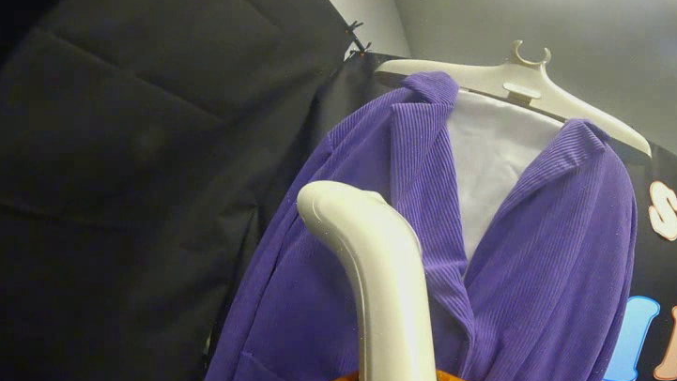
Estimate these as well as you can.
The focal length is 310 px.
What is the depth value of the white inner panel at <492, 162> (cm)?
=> 26.2 cm from the camera.
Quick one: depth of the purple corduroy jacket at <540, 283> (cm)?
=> 18.8 cm from the camera.
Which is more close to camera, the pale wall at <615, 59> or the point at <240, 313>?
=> Pretty sure it's the point at <240, 313>.
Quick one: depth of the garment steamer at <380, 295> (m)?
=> The garment steamer at <380, 295> sits about 0.113 m away.
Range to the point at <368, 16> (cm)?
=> 197.2 cm or so.
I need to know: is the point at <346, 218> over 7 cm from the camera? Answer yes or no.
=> Yes.
